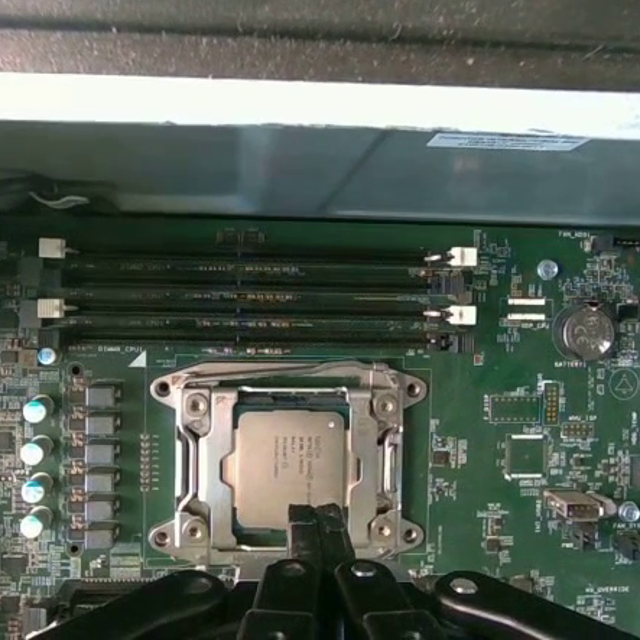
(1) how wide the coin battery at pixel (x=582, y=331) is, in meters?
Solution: About 0.023 m
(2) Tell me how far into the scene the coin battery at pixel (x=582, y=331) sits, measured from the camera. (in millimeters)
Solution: About 216 mm
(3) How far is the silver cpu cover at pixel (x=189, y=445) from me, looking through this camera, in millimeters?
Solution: About 207 mm
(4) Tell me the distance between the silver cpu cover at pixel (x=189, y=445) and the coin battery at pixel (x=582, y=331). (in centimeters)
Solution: About 15.3 cm
